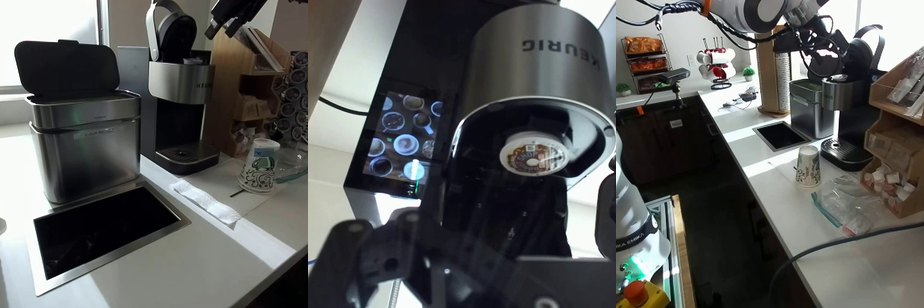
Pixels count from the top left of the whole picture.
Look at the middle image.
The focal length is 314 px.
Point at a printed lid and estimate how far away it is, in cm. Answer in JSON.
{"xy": [534, 154], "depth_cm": 22.7}
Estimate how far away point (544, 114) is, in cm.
21.0
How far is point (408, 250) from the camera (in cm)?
11.1
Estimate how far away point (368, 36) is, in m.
0.527
